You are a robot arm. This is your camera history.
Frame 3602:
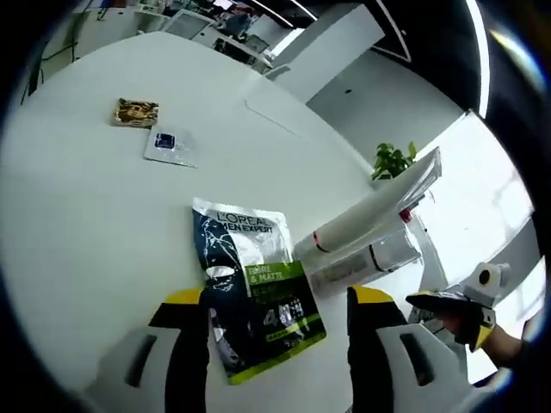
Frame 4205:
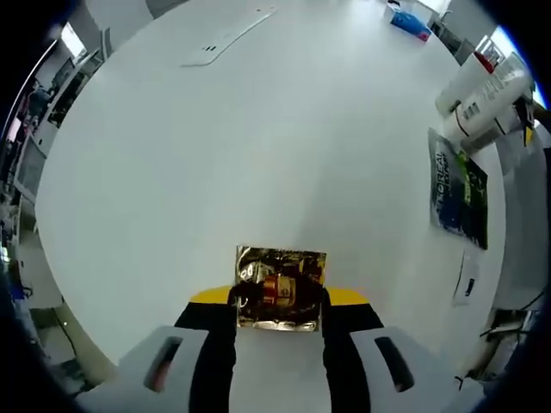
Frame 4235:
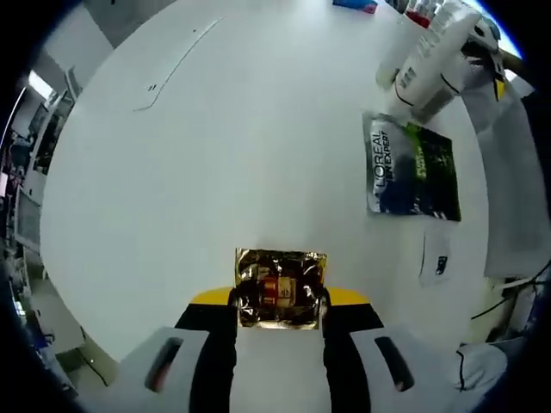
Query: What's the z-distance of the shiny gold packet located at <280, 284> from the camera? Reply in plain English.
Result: Its depth is about 11.4 centimetres.
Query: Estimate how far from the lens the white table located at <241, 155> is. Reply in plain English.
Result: I'd say 16.5 centimetres.
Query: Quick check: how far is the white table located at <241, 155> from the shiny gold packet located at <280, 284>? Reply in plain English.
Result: That's roughly 11.8 centimetres.
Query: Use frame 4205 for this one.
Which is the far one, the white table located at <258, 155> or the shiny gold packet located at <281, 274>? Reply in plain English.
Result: That's the white table.
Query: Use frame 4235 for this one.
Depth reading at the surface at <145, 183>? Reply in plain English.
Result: The camera is 16.6 centimetres from the surface at <145, 183>.
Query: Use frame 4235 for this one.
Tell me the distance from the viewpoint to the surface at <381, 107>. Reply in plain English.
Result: Its depth is about 17.1 centimetres.
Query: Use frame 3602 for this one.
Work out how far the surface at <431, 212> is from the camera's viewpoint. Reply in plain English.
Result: Its depth is about 172.0 centimetres.
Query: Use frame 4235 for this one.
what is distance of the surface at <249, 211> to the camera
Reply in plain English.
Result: 15.7 centimetres or so.
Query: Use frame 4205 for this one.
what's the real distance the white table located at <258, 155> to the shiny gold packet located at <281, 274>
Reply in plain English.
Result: Looks like 9.1 centimetres.
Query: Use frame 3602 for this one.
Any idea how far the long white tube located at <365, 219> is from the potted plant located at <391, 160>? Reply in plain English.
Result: Best guess: 91.8 centimetres.
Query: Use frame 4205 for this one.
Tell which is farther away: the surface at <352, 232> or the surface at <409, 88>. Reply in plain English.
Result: The surface at <409, 88> lies farther out.
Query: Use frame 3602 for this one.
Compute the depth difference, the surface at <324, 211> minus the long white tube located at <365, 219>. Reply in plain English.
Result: 16.3 centimetres, approximately.
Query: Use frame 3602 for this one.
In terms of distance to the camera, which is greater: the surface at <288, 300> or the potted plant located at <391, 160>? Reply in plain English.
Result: The potted plant located at <391, 160> is the more distant one.
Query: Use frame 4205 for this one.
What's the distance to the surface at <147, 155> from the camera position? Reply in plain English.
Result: Looks like 14.2 centimetres.
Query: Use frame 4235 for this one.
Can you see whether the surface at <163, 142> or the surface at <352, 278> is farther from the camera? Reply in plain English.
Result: Probably the surface at <163, 142>.
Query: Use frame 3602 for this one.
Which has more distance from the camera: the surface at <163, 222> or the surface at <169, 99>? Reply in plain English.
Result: I think the surface at <169, 99>.
